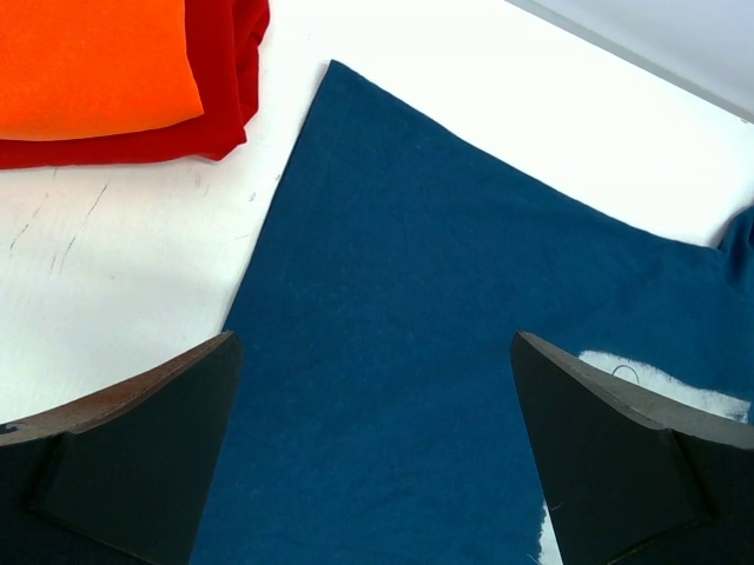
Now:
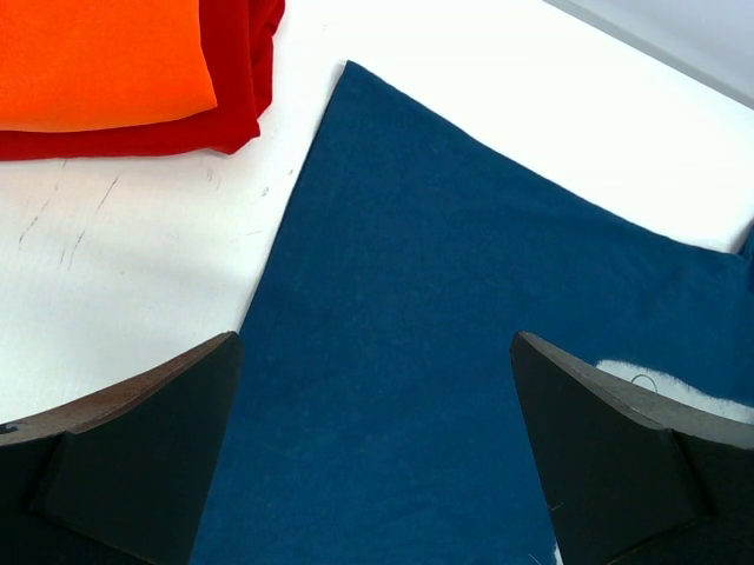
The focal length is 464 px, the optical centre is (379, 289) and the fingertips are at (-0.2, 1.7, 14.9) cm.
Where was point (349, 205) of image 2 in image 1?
[333, 198]
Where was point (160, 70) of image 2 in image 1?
[148, 79]
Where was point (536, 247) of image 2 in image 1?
[518, 241]
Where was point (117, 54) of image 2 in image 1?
[105, 65]
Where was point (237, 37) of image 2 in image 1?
[222, 47]
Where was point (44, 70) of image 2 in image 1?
[34, 80]
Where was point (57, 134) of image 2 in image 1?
[47, 143]
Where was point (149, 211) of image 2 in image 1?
[138, 217]
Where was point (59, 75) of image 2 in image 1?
[49, 86]
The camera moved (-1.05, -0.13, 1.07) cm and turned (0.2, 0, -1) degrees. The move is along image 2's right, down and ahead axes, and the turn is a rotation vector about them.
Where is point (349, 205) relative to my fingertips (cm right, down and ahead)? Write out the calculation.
Match in image 1: (333, 198)
Lens distortion: small, but the point shifts too little to triangulate reliably
Depth by eye ≈ 31.9 cm
Right of the camera = (x - centre x) · depth / focal length = (349 - 379) · 31.9 / 464 = -2.1 cm
Down from the camera = (y - centre y) · depth / focal length = (205 - 289) · 31.9 / 464 = -5.8 cm
From the fingertips = (right, down, depth) - fingertips = (-2.1, -5.8, 31.9) - (-0.2, 1.7, 14.9) = (-1.9, -7.5, 17.0) cm
If I closed now, would that point be between the fingertips? no
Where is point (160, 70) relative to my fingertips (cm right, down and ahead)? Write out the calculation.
Match in image 1: (148, 79)
Lens distortion: small
With the camera's turn undone = (148, 79) rotated by (-0.2, 0, 1) degrees = (152, 77)
Parallax in x = 152 - 160 = -8 px, too small to triangulate
Depth by eye ≈ 22.7 cm
Right of the camera ≈ -10.9 cm
Down from the camera ≈ -10.9 cm
From the fingertips = (right, down, depth) - fingertips = (-10.9, -10.9, 22.7) - (-0.2, 1.7, 14.9) = (-10.7, -12.6, 7.8) cm
If I closed now, would that point be between the fingertips? no
